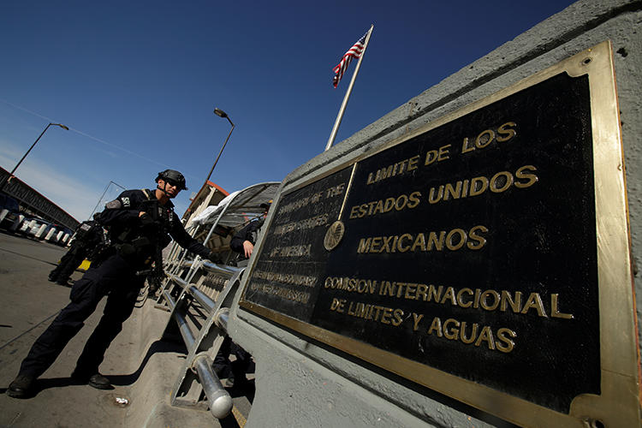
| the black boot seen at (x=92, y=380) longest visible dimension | 0.26m |
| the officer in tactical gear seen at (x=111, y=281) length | 1.79m |
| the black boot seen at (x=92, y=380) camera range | 1.88m |
